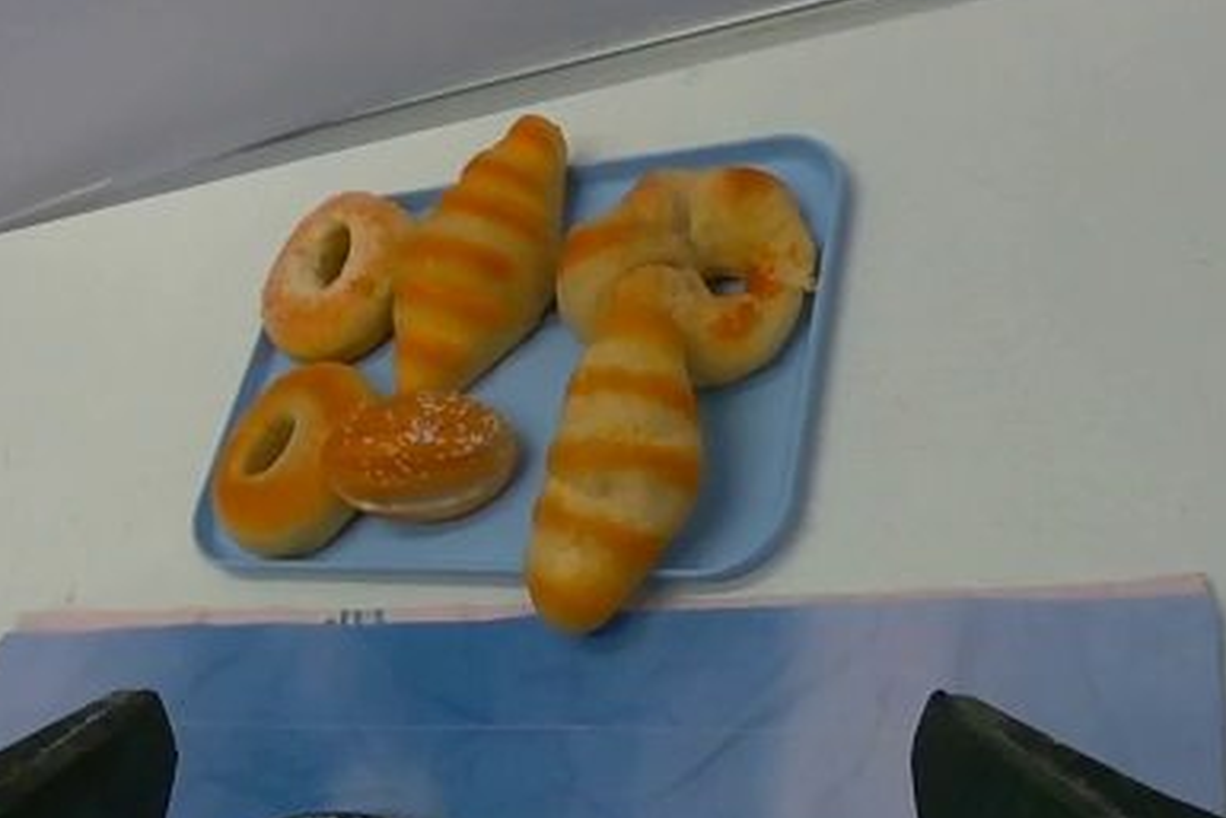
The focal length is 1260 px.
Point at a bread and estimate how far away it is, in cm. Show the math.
Location: (619, 498)
Edges: (578, 631), (667, 319)
Span in the image = √((667 - 578)² + (631 - 319)²) = 324 px
Actual span ≈ 12.8 cm
Depth = focal length × actual span / span in the image = 1260 × 12.8 / 324 = 49.8 cm
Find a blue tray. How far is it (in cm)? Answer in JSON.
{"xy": [759, 418], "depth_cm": 51.1}
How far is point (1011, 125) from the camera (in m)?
0.524
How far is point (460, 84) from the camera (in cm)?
71.1
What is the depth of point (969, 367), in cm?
48.0
